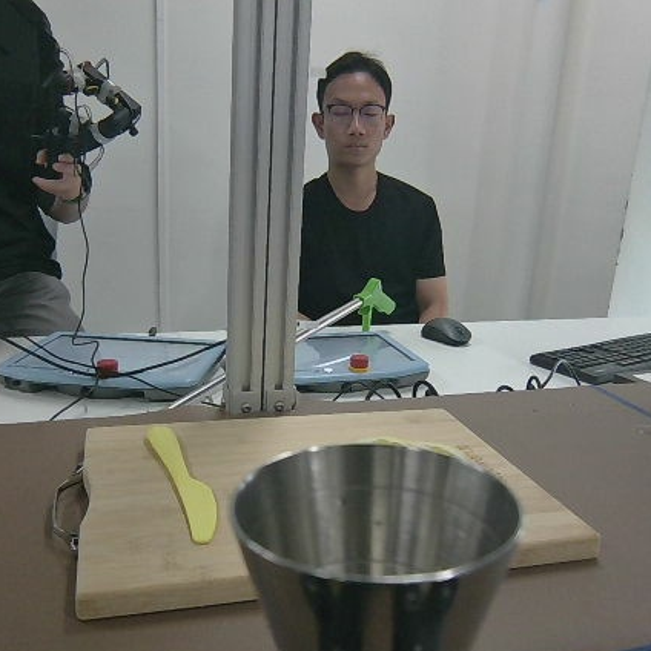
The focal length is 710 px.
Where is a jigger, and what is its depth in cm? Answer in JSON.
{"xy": [384, 581], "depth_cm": 14.5}
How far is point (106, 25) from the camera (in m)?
2.26
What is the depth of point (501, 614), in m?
0.41
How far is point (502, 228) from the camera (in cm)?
278.8
